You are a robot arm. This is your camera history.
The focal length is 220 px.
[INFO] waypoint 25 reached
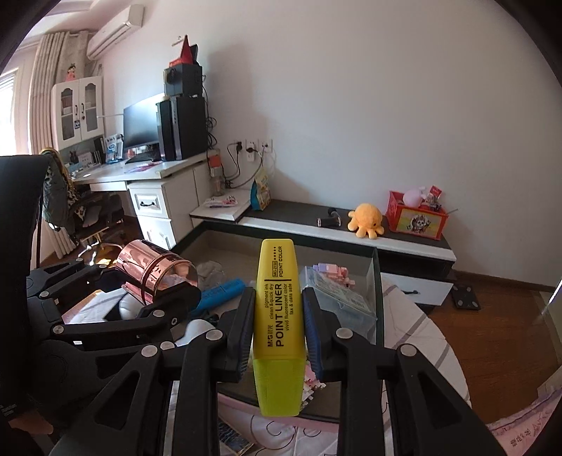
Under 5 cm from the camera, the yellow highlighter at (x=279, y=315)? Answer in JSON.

{"estimate": false}

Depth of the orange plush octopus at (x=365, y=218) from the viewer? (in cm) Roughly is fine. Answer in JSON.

{"estimate_cm": 98}

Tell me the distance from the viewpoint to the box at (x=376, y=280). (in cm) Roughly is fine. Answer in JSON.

{"estimate_cm": 24}

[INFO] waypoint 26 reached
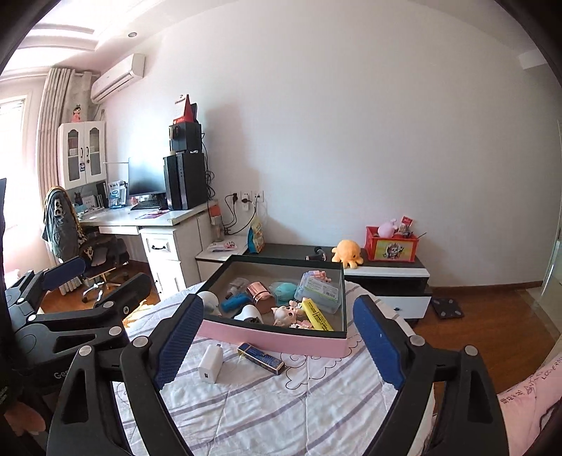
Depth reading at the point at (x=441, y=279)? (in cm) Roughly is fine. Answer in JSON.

{"estimate_cm": 141}

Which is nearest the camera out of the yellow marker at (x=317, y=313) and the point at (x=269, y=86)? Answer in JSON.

{"estimate": "yellow marker at (x=317, y=313)"}

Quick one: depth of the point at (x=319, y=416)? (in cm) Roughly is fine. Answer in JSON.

{"estimate_cm": 20}

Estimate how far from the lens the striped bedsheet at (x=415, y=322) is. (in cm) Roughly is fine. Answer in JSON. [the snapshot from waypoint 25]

{"estimate_cm": 23}

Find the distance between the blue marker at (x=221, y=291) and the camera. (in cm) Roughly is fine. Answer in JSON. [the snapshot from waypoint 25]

{"estimate_cm": 27}

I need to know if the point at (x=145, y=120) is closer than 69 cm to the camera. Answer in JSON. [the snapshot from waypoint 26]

{"estimate": false}

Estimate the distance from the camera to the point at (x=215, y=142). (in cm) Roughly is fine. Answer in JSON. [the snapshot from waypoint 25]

{"estimate_cm": 130}

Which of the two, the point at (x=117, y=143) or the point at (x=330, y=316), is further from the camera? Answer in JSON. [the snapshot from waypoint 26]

{"estimate": "point at (x=117, y=143)"}

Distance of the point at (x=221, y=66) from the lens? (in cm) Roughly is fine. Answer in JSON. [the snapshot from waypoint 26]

{"estimate_cm": 123}

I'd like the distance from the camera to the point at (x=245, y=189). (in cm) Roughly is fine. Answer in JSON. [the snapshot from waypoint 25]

{"estimate_cm": 135}

